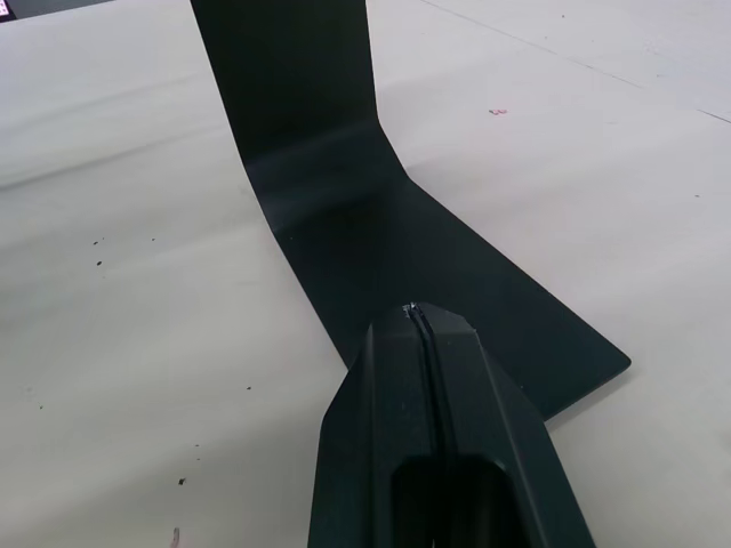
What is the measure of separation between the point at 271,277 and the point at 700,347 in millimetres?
115

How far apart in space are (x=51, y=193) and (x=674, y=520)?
0.24 m

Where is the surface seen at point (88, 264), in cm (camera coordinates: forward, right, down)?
(15.9, -9.9, -0.4)

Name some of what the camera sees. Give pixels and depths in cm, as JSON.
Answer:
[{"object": "stand", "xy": [330, 170], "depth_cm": 15.6}]

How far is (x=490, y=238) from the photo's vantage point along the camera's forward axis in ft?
0.47

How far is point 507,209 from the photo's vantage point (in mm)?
152

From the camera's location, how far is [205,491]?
0.10 metres

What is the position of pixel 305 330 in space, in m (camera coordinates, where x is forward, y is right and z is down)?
(0.123, -0.017, 0.015)

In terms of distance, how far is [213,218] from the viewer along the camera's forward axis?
16.9cm

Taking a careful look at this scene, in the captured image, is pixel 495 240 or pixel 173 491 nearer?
pixel 173 491

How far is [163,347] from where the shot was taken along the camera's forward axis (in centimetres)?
12.7

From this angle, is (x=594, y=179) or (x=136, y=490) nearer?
(x=136, y=490)

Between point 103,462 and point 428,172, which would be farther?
point 428,172

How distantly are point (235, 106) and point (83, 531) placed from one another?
0.11m

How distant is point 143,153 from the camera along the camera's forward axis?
0.699 ft

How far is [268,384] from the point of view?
4.48 inches

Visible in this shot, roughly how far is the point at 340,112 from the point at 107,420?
0.11m

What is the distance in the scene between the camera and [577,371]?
104mm
